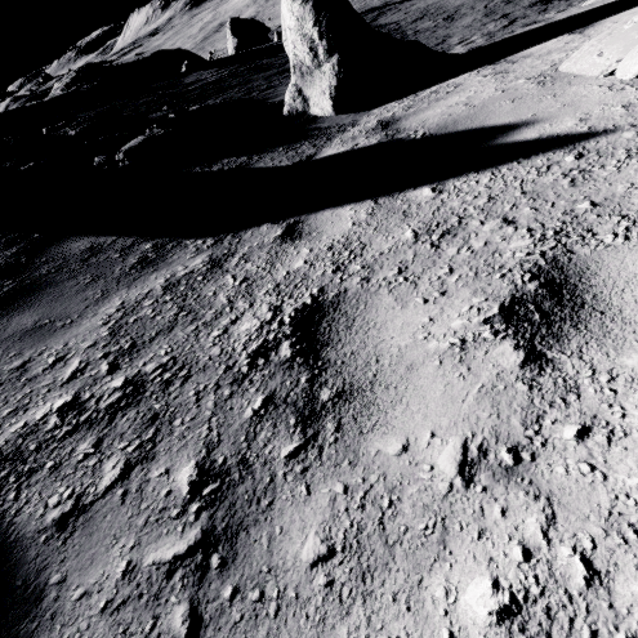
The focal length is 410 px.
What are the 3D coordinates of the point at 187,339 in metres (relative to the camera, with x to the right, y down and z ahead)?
(-0.77, 0.11, 2.41)

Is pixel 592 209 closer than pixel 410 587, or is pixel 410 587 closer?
pixel 410 587

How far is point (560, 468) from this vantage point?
45.9 inches

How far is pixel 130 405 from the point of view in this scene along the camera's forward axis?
202cm

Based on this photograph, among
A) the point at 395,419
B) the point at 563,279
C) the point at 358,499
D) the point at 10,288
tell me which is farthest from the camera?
the point at 10,288

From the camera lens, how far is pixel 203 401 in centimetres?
193

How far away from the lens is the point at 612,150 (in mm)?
2427

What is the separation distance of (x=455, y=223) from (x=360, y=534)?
5.89 ft

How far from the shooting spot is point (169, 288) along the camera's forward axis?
10.1ft

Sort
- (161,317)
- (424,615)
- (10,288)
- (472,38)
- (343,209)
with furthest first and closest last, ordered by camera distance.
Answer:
(472,38), (10,288), (343,209), (161,317), (424,615)

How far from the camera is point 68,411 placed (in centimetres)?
209

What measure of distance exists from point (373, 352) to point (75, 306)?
253 centimetres

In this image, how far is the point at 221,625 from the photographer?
1.17 meters

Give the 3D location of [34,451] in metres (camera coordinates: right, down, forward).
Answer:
(-1.32, 0.61, 1.90)

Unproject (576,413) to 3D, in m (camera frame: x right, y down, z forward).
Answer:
(0.76, 0.27, 1.27)

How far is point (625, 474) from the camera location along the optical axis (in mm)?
1082

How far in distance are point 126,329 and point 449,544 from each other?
2.28 metres

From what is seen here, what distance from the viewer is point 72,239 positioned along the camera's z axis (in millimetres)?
4387

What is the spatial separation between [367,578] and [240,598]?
37 centimetres

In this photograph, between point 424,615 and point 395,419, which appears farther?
point 395,419

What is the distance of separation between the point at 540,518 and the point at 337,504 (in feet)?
1.84

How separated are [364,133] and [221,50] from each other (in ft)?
285

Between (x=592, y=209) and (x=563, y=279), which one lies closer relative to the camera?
(x=563, y=279)
